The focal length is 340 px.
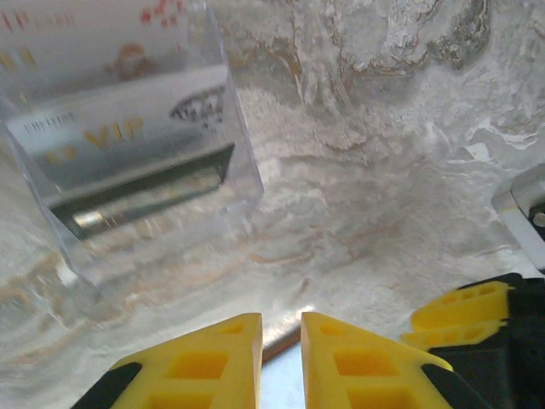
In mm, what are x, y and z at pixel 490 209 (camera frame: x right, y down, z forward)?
(220, 4, 341)

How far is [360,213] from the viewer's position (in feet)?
0.898

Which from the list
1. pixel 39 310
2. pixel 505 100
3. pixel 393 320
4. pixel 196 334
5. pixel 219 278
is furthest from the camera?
pixel 505 100

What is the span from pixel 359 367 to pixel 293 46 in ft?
0.780

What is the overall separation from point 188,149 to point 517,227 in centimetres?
17.7

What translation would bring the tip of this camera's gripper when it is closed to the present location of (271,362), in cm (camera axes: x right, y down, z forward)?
(-0.5, 7.4, 13.7)

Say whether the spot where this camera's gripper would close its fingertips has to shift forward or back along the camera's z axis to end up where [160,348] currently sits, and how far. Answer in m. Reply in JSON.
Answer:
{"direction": "back", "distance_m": 0.024}

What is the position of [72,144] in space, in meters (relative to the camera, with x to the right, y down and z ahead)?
(-0.093, -0.028, 0.151)

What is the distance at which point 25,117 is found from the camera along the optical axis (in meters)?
0.128

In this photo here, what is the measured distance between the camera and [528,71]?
0.372 metres

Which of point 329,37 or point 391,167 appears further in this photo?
point 391,167

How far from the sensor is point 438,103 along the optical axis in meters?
0.313

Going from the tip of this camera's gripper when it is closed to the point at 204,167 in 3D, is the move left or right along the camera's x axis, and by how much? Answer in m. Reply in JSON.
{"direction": "left", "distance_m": 0.040}

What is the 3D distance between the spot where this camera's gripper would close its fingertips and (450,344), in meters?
0.122

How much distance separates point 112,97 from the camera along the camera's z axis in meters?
0.142

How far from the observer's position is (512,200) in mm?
147

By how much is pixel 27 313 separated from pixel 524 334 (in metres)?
0.249

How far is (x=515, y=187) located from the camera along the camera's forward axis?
15.0cm

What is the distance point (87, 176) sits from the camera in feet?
0.581

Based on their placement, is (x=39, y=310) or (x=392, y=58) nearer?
(x=39, y=310)

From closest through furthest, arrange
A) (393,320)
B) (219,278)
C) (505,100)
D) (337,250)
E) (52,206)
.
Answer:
(52,206) → (219,278) → (337,250) → (393,320) → (505,100)

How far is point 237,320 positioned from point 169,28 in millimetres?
148

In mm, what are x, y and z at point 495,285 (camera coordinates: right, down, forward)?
(131, 48, 199)

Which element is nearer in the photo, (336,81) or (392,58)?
(336,81)

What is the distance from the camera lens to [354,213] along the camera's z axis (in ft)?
0.891

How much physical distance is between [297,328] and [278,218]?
3.29 inches
